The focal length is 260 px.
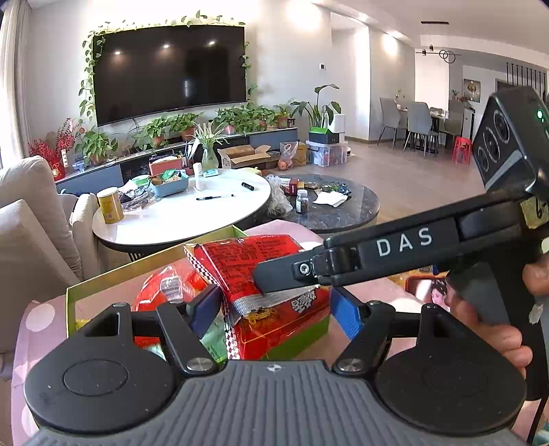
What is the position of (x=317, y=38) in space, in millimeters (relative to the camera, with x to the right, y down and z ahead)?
(577, -2567, 2712)

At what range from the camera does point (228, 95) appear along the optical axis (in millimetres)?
2415

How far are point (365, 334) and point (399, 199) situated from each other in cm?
232.0

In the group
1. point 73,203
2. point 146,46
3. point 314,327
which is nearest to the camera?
point 314,327

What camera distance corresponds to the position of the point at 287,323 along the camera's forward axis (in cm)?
13.6

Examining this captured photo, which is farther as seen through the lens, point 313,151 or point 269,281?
point 313,151

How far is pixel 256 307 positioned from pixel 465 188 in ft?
10.828

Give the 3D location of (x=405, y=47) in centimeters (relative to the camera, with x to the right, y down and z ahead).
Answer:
(264.3, -369.3, 371.3)

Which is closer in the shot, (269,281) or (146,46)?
(269,281)

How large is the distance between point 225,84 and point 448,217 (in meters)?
2.789

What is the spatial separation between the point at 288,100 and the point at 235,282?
10.372 feet

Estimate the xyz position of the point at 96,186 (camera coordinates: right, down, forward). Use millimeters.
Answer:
(-1520, -383, 1804)

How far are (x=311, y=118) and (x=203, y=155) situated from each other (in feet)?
7.186

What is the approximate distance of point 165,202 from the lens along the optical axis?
939 mm

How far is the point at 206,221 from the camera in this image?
77.8 centimetres

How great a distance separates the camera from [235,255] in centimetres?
14.9

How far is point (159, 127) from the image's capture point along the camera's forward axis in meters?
2.043

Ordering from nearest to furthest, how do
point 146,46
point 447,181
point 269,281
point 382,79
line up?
point 269,281 → point 146,46 → point 447,181 → point 382,79

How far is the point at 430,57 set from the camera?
3.678 metres

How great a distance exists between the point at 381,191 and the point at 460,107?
4.081 metres

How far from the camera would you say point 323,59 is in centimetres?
291.3

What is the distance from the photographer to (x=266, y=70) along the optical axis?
2541 millimetres

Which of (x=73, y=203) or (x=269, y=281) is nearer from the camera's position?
(x=269, y=281)
